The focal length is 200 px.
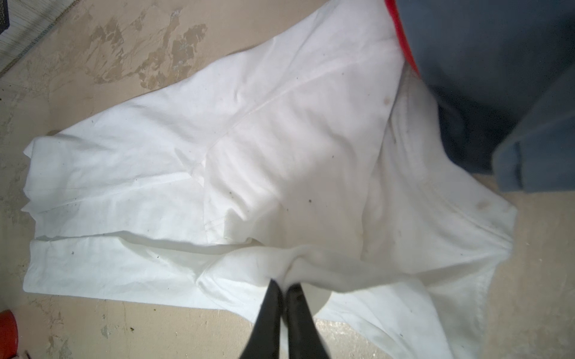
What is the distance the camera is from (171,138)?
25.4cm

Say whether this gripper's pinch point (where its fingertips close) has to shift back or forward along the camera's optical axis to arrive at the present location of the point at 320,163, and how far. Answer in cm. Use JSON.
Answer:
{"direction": "forward", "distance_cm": 9.7}

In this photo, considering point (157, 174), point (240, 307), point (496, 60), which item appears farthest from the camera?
point (157, 174)

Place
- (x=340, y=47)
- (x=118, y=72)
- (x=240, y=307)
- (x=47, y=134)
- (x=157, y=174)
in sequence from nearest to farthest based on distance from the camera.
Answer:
(x=340, y=47)
(x=240, y=307)
(x=157, y=174)
(x=118, y=72)
(x=47, y=134)

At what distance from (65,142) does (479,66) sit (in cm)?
51.2

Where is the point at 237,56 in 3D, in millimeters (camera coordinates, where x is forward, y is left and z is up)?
(208, 48, 117)

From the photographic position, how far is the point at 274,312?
72mm

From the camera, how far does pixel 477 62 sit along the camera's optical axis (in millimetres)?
98

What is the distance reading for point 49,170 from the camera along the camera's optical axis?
0.346m

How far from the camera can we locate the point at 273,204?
0.208m

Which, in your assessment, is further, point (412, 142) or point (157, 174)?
point (157, 174)

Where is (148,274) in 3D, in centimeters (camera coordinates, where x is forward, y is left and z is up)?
(26.7, 18.0, -12.0)

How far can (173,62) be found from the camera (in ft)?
0.884

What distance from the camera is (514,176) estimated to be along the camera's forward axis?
9.3 centimetres

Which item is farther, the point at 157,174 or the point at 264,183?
the point at 157,174

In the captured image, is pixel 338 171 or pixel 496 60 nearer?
pixel 496 60

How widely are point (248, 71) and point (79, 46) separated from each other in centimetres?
37.3

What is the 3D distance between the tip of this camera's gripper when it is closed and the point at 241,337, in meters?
0.171

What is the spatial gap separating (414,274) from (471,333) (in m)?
0.051

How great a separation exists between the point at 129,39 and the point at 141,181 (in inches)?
8.18

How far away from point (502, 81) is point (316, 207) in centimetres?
14.1

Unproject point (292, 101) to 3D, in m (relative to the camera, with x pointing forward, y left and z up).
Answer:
(0.194, -0.008, 0.069)

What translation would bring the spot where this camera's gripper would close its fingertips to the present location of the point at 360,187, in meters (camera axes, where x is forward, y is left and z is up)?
(0.086, -0.069, 0.042)

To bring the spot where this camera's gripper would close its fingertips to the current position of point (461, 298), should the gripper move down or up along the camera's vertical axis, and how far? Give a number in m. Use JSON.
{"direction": "down", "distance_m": 0.035}

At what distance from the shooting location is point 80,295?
32.0 cm

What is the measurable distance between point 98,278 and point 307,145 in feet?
1.208

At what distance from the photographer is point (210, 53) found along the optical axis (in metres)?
0.249
